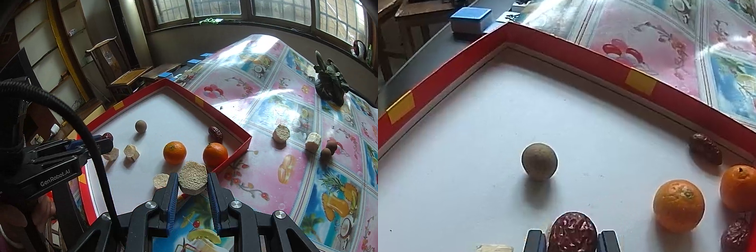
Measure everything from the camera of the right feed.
<question>Edge to edge, how wide is the brown ball-shaped fruit seen at <539, 161> in mm?</question>
<answer>about 21 mm</answer>
<question>Guess how far the brown ball-shaped fruit seen at <539, 161> is from the lens. Answer in mm.</question>
<answer>about 196 mm</answer>
<question>please estimate depth for the red tray seen at <584, 52>
Answer in mm.</question>
<answer>about 268 mm</answer>
